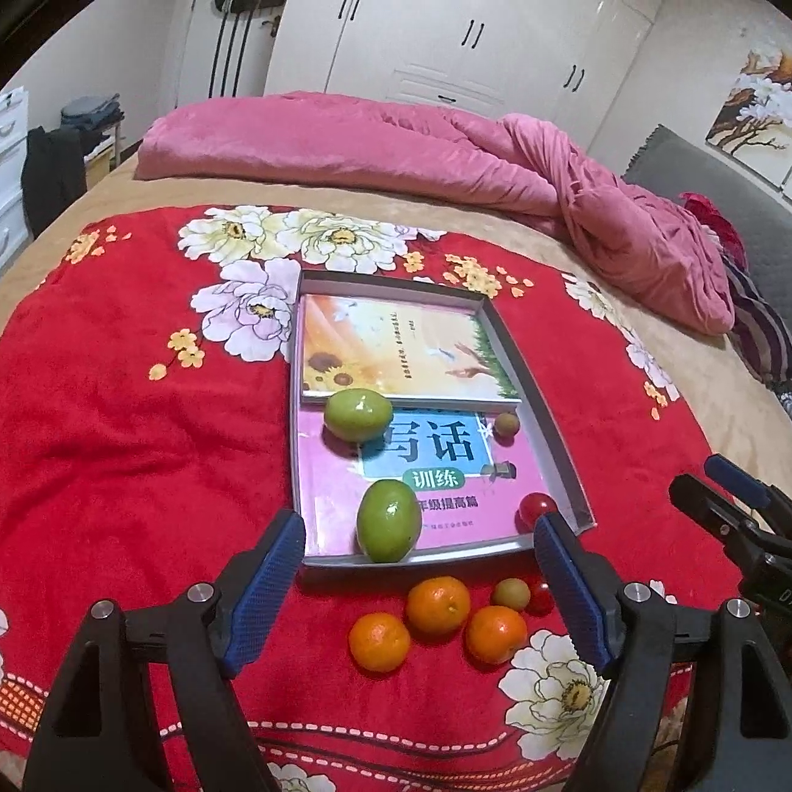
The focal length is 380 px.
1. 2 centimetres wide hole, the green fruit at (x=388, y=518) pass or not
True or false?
false
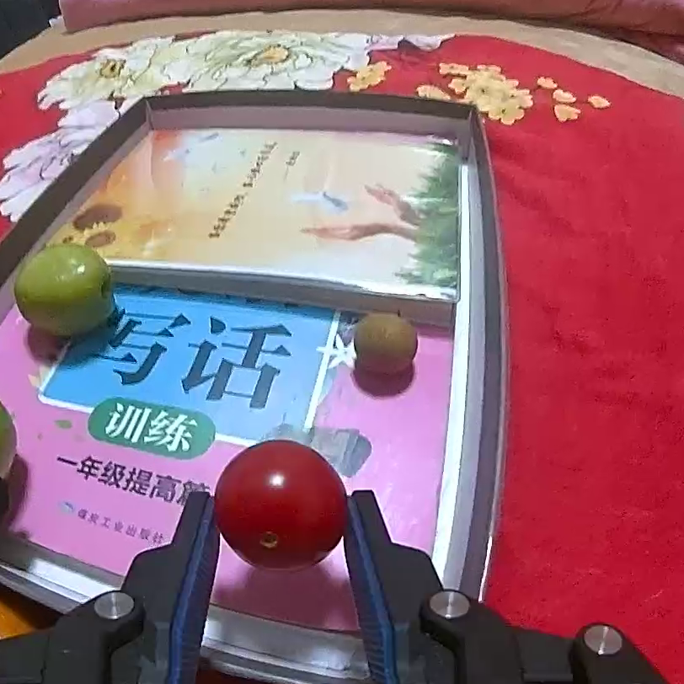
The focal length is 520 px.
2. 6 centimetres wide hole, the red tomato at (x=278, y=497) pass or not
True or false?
true
